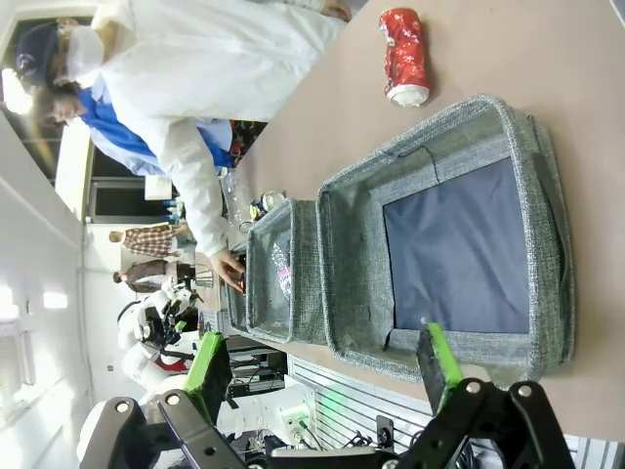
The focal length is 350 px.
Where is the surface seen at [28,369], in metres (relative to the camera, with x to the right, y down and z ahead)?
(-2.556, 1.150, 2.270)

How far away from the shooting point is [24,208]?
268.3 cm

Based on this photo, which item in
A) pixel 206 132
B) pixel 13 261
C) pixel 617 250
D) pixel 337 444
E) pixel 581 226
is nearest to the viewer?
pixel 617 250

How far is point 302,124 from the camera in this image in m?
0.721

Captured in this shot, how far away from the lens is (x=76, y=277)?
4.462 metres

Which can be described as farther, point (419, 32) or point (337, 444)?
point (337, 444)

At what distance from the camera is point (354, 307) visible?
0.463 meters

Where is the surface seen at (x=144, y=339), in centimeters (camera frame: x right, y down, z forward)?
(-56.8, 32.8, 106.1)

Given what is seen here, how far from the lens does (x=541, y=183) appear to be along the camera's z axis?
213mm

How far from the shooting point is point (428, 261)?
1.257 ft

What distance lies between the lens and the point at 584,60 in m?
0.203

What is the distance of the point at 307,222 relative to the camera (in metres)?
0.510

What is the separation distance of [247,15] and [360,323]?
652mm

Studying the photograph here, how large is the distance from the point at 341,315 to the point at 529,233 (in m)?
0.290

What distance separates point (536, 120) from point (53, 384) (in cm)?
428.0

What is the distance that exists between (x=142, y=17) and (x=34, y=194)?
3536 millimetres

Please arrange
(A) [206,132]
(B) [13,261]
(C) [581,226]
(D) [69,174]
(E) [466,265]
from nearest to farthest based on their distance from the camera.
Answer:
(C) [581,226] < (E) [466,265] < (A) [206,132] < (B) [13,261] < (D) [69,174]

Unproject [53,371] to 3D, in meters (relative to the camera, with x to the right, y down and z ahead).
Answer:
(-2.857, 1.427, 2.935)

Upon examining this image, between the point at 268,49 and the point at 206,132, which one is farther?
the point at 206,132

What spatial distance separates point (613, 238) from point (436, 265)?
19.9 centimetres

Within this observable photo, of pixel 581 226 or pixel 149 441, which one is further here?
pixel 581 226

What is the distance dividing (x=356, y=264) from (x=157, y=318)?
88.5cm

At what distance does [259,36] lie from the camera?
66.9 centimetres
